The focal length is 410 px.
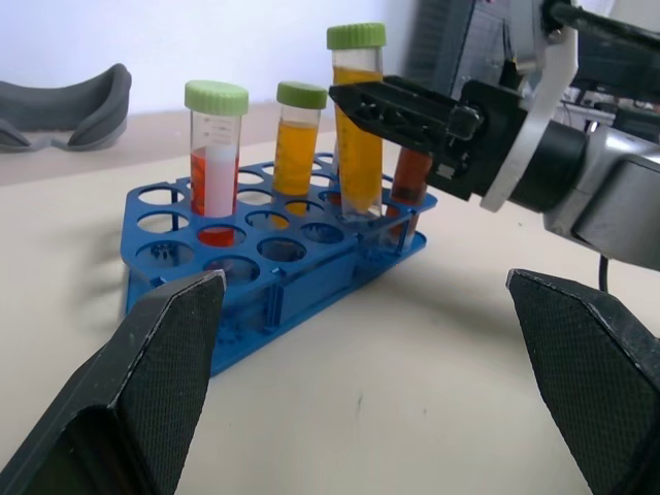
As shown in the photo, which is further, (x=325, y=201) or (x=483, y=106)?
(x=325, y=201)

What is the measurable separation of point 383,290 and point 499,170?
121 millimetres

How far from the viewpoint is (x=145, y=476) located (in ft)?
0.202

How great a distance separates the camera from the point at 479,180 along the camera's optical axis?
21.4 cm

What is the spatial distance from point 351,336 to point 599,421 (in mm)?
179

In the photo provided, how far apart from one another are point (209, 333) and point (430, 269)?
0.263 m

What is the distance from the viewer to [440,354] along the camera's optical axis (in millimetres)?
239

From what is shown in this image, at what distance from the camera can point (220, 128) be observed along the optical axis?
228mm

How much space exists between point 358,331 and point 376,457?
0.274ft

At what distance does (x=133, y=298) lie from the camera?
23.1 centimetres

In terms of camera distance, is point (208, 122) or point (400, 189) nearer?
point (208, 122)

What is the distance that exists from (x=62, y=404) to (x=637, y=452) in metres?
0.085

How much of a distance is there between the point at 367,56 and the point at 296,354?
0.556ft

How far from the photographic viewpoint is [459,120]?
0.198 metres

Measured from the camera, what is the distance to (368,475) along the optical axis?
16.6cm

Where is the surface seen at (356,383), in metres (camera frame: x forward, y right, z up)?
(0.211, 0.014, -0.070)

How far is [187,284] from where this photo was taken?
0.278 feet

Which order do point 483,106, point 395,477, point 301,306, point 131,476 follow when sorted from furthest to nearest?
point 301,306, point 483,106, point 395,477, point 131,476

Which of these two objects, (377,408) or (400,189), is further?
(400,189)

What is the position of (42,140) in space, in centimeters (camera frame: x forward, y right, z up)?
(43.4, -30.6, 11.6)

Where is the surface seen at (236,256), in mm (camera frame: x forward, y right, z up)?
(220, -49, -4)

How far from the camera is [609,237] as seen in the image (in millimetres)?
202

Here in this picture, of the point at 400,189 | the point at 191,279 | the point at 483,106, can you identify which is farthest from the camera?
the point at 400,189
